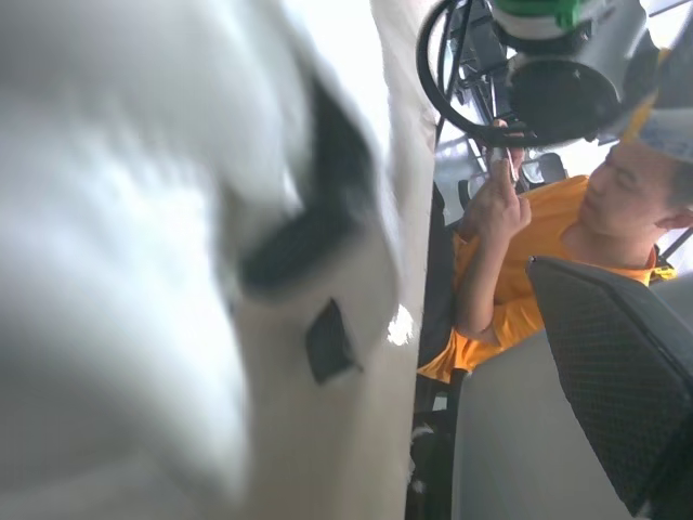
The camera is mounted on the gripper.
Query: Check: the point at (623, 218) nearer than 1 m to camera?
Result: Yep.
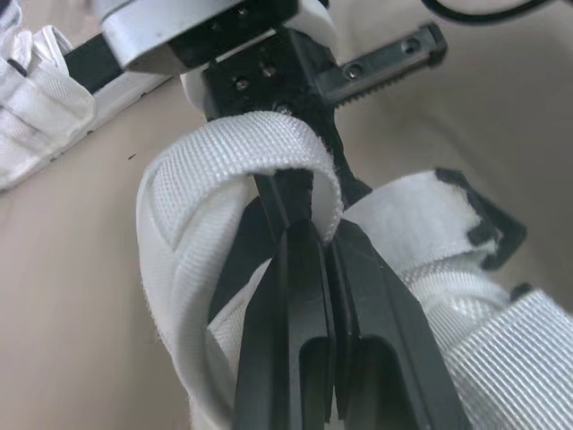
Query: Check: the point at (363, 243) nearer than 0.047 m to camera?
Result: Nope.
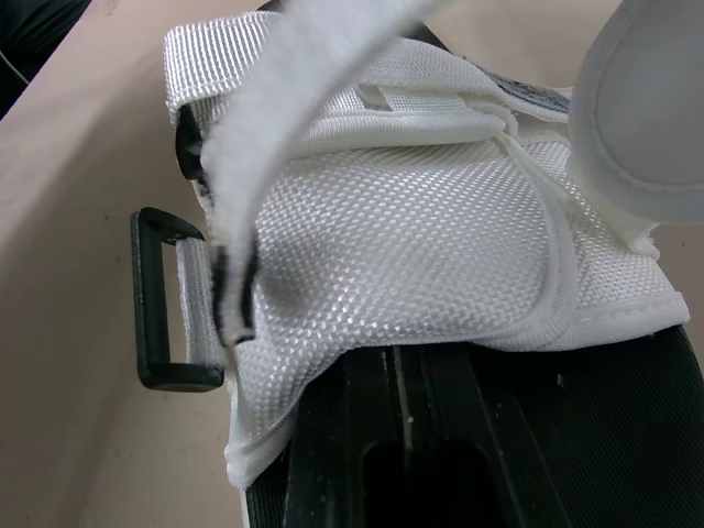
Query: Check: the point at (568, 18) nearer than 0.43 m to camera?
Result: Yep.
